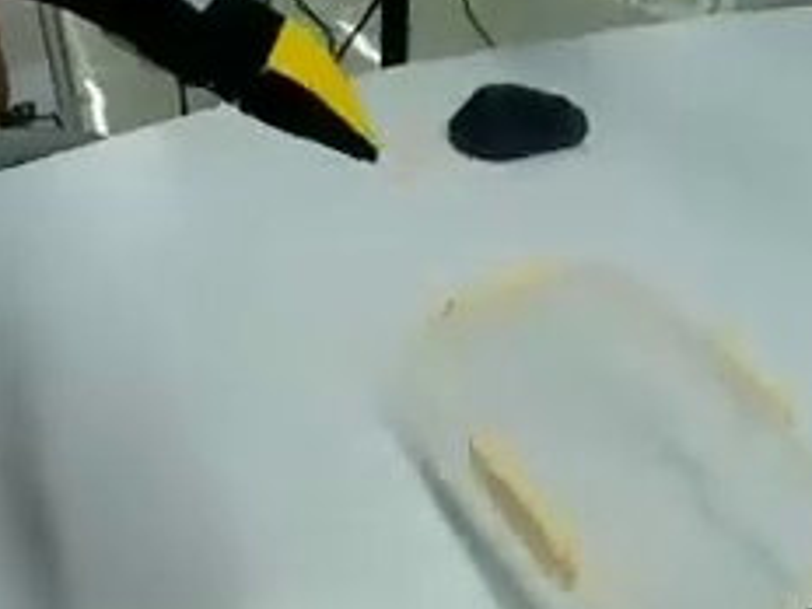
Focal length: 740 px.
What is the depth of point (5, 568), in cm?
26.5
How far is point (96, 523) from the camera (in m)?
0.287
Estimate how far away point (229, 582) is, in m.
0.268
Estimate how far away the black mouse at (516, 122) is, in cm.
53.5
